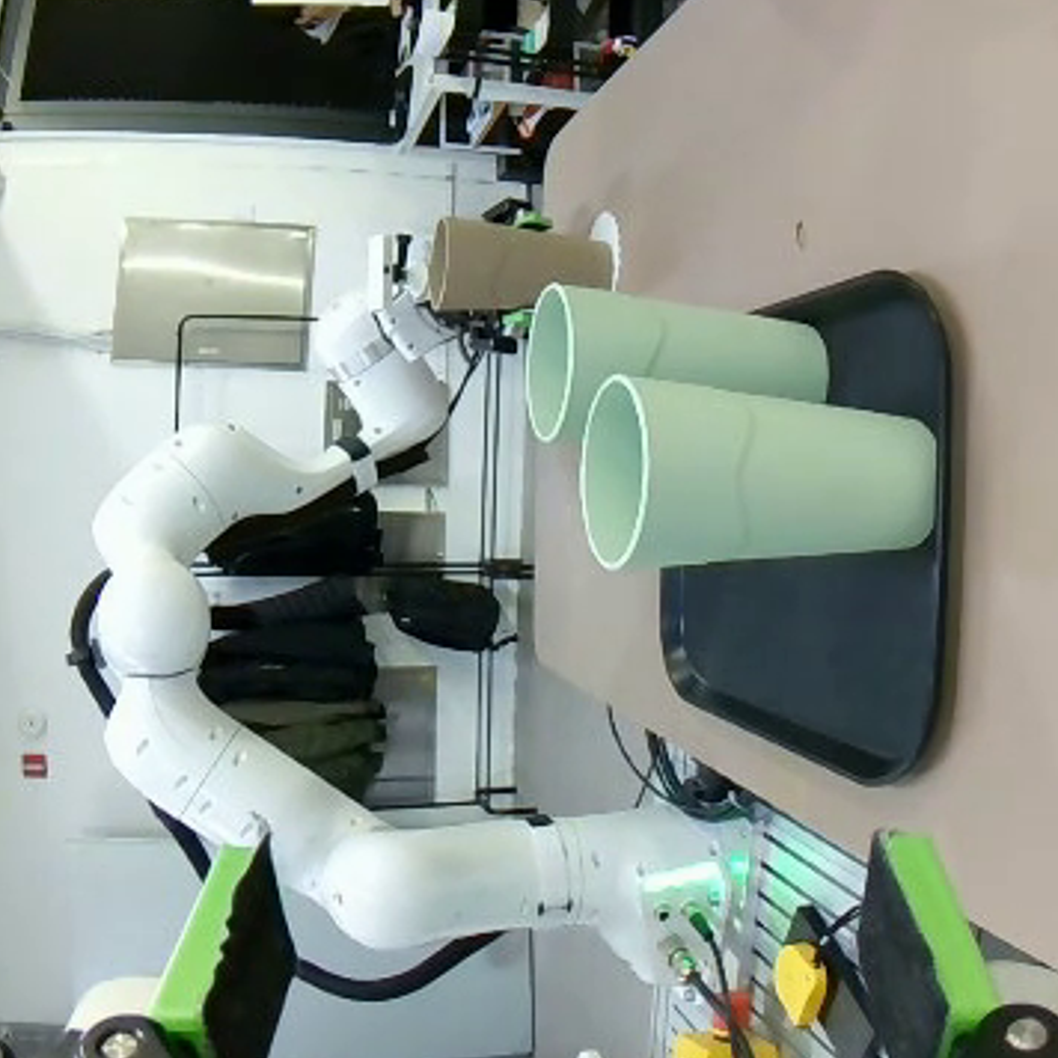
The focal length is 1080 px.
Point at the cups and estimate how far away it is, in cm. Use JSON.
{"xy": [750, 471], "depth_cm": 45.4}
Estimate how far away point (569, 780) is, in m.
3.907
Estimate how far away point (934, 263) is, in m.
0.498
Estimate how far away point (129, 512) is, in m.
1.039
